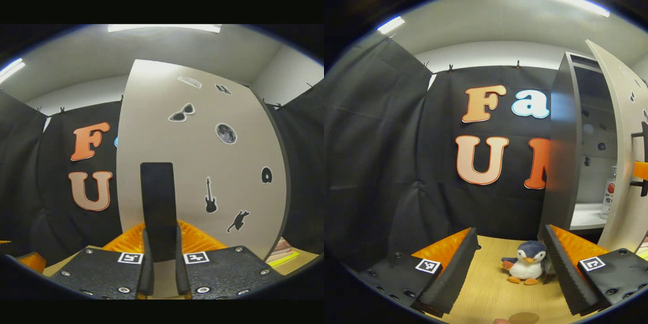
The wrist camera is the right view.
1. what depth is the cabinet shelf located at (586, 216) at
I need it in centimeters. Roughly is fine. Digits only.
34
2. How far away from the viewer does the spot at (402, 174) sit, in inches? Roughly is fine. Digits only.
30
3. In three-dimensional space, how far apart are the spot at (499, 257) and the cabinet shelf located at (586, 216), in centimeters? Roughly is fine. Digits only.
48
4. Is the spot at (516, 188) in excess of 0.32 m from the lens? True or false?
true
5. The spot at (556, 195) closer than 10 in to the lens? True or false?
false
